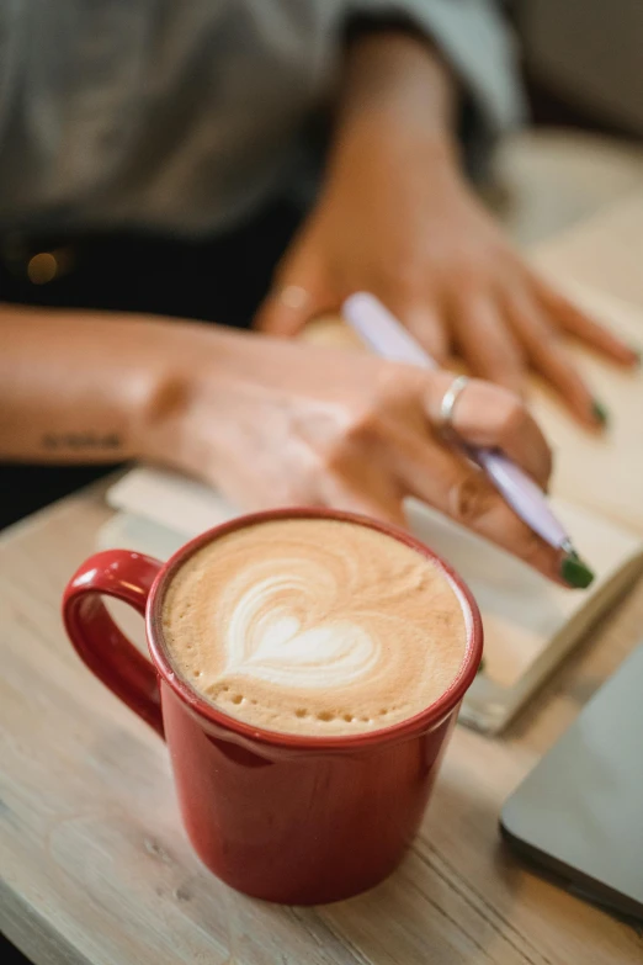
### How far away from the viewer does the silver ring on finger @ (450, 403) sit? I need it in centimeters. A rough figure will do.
The camera is 46 cm from the silver ring on finger @ (450, 403).

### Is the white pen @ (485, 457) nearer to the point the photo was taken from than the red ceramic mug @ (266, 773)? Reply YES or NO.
NO.

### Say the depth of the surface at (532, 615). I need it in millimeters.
Approximately 436 mm.

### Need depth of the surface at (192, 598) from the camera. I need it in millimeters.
366 mm from the camera.

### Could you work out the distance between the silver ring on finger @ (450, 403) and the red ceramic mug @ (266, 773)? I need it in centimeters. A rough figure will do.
Just about 17 cm.

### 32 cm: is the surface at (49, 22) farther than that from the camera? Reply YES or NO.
YES.

